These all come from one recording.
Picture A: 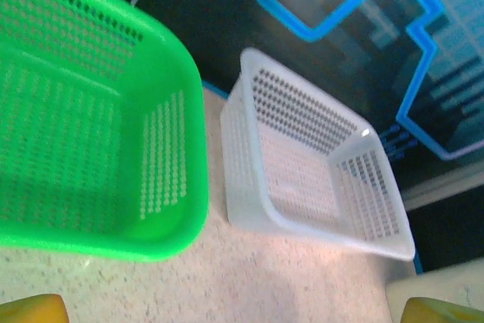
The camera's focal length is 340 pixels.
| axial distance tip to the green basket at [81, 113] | 0.295 m. |
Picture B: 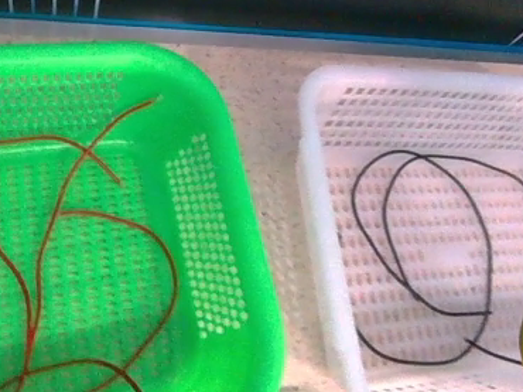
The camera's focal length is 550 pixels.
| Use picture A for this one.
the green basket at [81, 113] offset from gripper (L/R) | Left by 0.167 m. |
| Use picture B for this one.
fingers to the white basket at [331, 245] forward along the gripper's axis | 0.215 m. |
